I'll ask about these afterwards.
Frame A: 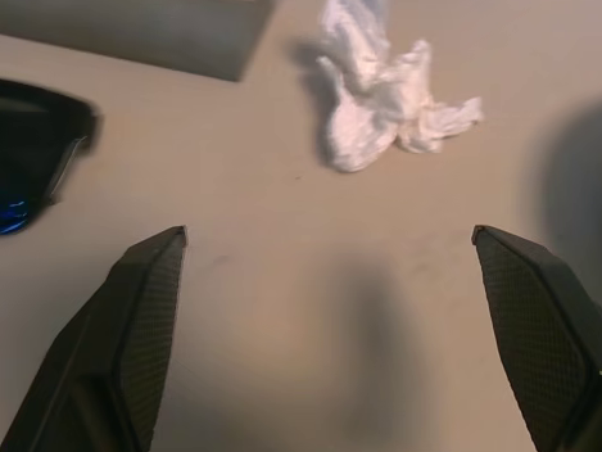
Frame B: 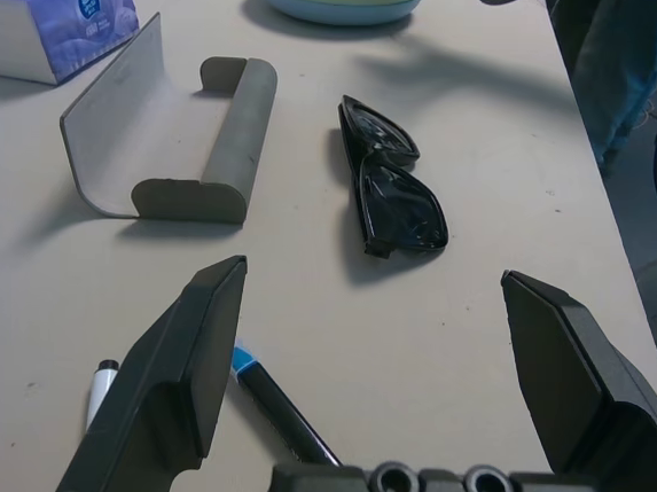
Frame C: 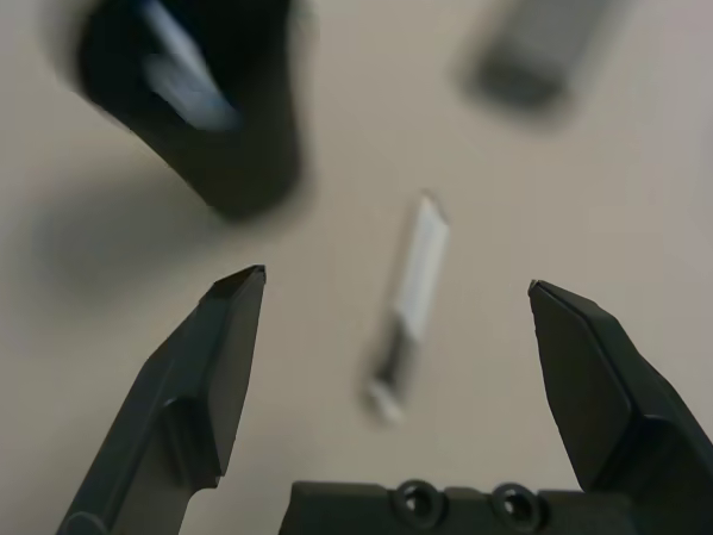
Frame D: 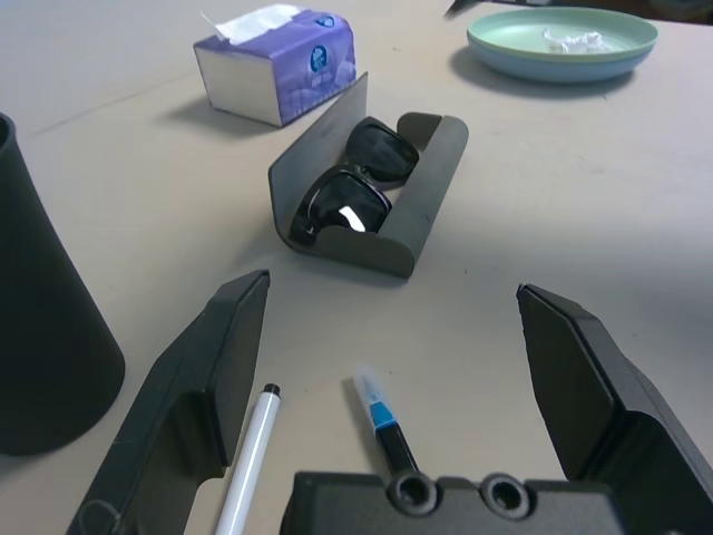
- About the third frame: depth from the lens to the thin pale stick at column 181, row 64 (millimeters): 164
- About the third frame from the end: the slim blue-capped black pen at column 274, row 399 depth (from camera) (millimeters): 174
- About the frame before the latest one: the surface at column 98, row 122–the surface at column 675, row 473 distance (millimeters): 332
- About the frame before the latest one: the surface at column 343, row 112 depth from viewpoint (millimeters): 292
